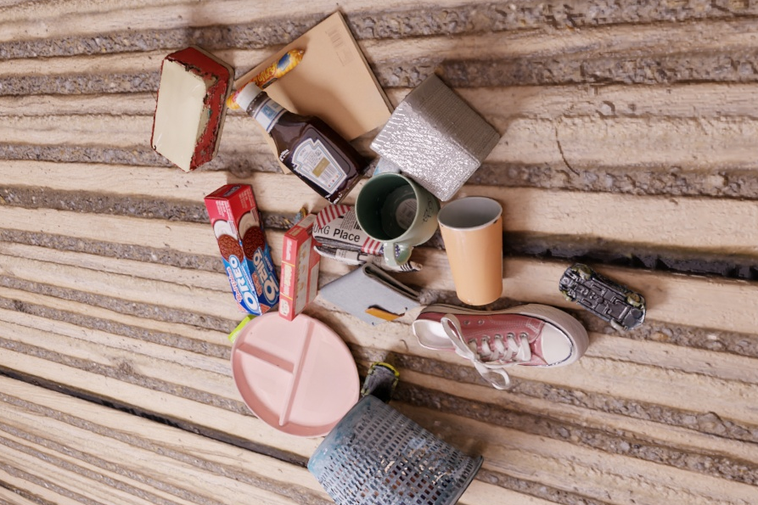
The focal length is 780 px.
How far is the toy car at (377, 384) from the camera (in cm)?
120.8
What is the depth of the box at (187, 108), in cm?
112.8
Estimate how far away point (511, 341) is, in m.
0.98
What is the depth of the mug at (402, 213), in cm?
97.1
